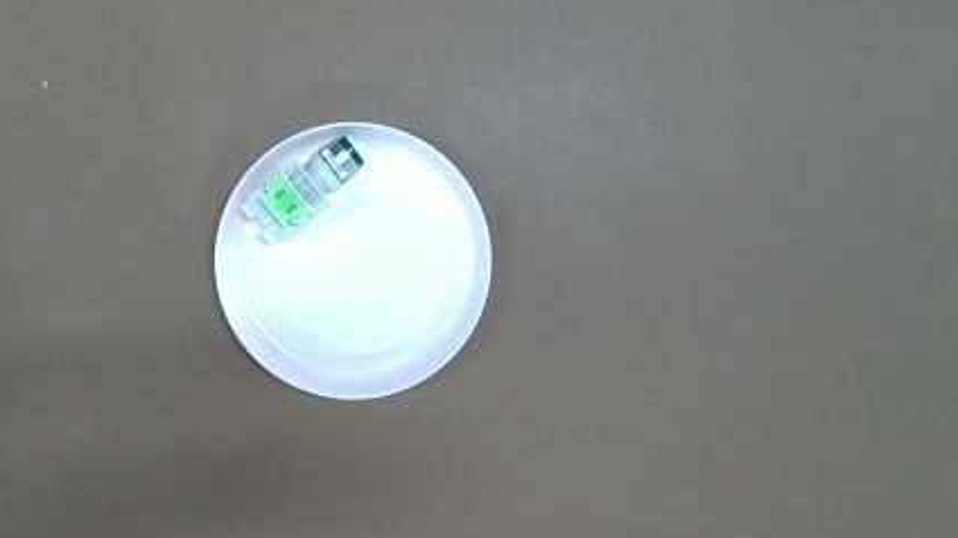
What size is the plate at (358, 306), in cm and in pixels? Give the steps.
Physical span ≈ 18.5 cm
Edges: (215, 261), (491, 261)
Apparent span = 491 - 215 = 276 px
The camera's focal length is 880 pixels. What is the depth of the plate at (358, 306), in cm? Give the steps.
Distance = focal length · physical span / apparent span = 880 · 18.5 / 276 = 59.0 cm
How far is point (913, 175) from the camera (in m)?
0.593
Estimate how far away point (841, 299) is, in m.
0.603
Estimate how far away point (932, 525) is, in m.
0.621
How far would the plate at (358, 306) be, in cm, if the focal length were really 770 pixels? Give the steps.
Distance = focal length · physical span / apparent span = 770 · 18.5 / 276 = 51.6 cm
